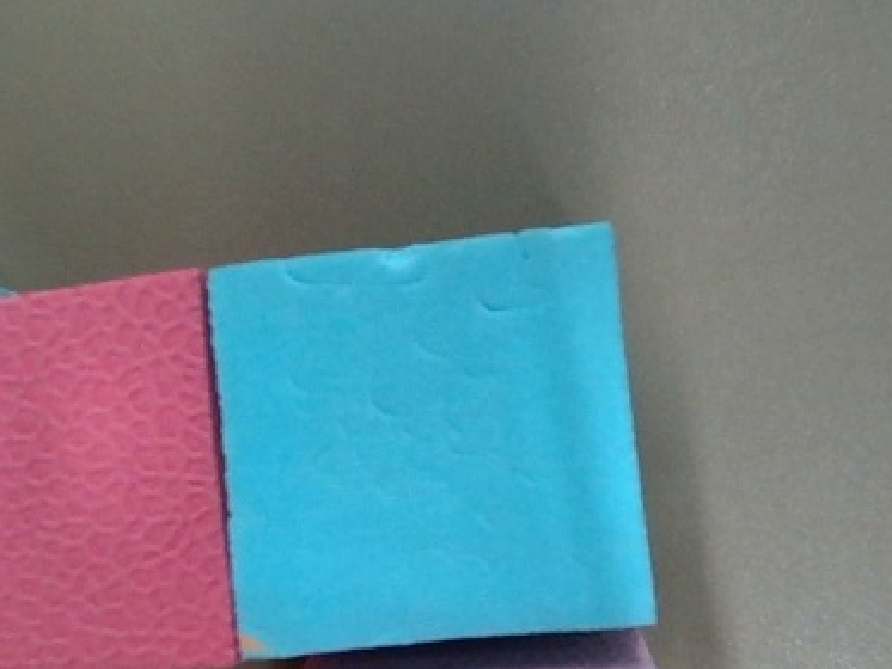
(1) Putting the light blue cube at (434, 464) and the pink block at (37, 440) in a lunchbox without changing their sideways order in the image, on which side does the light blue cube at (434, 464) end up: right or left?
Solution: right
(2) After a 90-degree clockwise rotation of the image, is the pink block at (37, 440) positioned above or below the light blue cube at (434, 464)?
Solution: above
